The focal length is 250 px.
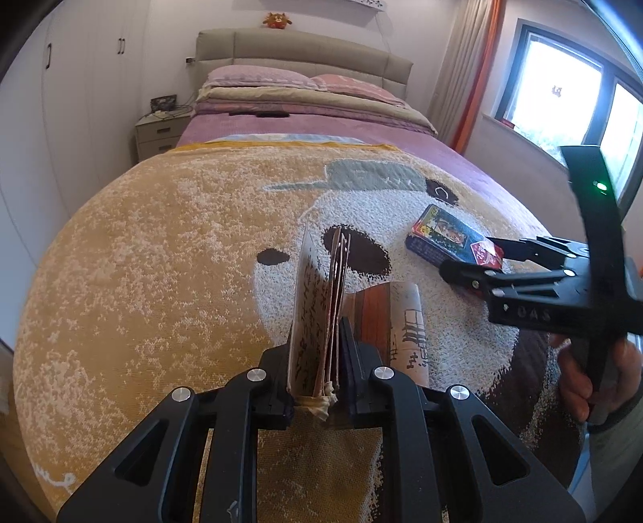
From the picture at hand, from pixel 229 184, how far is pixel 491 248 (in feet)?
0.81

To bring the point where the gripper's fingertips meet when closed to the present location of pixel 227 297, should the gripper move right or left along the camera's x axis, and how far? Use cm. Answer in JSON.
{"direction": "left", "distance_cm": 5.5}

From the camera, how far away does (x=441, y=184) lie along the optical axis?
0.30 m

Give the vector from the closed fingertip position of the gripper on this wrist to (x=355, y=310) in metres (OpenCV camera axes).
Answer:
(0.018, -0.011, 0.000)

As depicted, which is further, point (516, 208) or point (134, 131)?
point (134, 131)

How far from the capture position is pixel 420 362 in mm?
97

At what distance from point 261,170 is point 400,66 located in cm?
242.1

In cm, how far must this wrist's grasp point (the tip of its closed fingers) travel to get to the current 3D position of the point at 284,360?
4.7

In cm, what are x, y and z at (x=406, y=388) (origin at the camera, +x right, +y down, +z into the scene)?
(2.6, 3.7, 6.6)

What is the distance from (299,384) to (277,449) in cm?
4.8

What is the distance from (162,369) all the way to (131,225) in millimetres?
122

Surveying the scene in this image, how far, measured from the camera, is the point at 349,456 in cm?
9.0

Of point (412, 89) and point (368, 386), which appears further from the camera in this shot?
point (412, 89)

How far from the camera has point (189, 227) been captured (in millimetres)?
164

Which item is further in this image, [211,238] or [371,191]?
[371,191]

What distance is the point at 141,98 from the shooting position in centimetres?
127.7

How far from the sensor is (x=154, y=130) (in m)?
1.31

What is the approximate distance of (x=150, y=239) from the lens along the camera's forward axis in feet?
0.49

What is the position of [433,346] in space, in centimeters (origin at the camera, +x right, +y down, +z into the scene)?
(7.0, 5.0, 13.9)

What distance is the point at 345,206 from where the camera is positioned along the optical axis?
0.22m

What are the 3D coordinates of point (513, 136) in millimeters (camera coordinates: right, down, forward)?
(1627, -1104, 1400)

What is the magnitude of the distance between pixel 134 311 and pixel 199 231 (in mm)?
76

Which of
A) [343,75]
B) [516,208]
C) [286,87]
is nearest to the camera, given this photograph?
[516,208]

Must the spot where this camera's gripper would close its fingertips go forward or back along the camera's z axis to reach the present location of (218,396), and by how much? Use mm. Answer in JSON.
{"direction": "back", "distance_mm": 62}

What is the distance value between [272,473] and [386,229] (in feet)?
0.64

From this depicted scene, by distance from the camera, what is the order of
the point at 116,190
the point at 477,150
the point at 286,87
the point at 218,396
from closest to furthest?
the point at 218,396 → the point at 116,190 → the point at 286,87 → the point at 477,150

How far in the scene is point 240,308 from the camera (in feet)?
0.44
